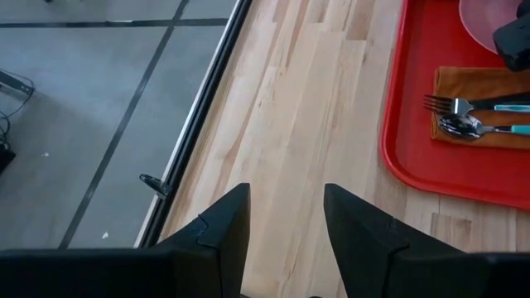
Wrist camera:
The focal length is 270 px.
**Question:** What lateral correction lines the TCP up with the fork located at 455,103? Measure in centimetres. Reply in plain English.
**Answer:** I need to move sideways to line up with the fork located at 455,103, and the move is 26.1 centimetres right.

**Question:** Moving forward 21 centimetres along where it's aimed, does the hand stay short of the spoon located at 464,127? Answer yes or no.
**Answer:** yes

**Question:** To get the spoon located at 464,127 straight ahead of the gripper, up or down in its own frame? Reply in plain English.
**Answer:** In the gripper frame, the vertical direction toward the spoon located at 464,127 is down.

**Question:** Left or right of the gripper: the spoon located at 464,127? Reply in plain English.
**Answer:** The spoon located at 464,127 is positioned to the gripper's right.

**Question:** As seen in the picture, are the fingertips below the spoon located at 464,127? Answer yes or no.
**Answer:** Yes.

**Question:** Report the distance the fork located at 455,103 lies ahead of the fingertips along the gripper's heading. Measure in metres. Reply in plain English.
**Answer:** Looking down the gripper's axis, the fingertips are behind the fork located at 455,103 by 0.287 metres.

